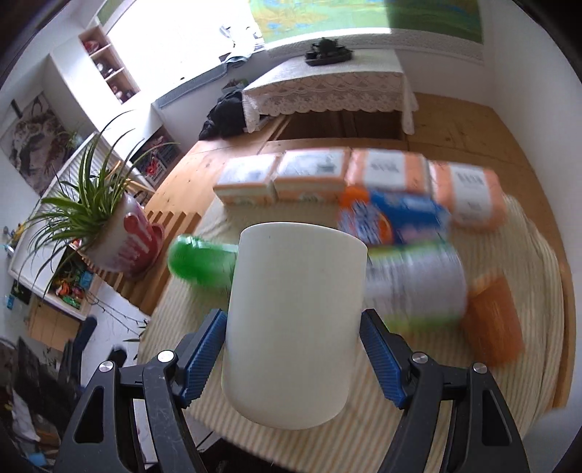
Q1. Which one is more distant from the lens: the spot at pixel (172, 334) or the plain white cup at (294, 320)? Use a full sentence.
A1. As for the spot at pixel (172, 334) and the plain white cup at (294, 320), the farther away is the spot at pixel (172, 334).

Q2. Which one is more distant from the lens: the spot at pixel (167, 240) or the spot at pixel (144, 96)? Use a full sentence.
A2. As for the spot at pixel (167, 240) and the spot at pixel (144, 96), the farther away is the spot at pixel (144, 96).

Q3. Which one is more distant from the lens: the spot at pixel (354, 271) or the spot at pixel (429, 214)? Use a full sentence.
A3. As for the spot at pixel (354, 271) and the spot at pixel (429, 214), the farther away is the spot at pixel (429, 214).

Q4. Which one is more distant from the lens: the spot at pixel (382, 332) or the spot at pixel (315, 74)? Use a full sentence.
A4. As for the spot at pixel (382, 332) and the spot at pixel (315, 74), the farther away is the spot at pixel (315, 74).

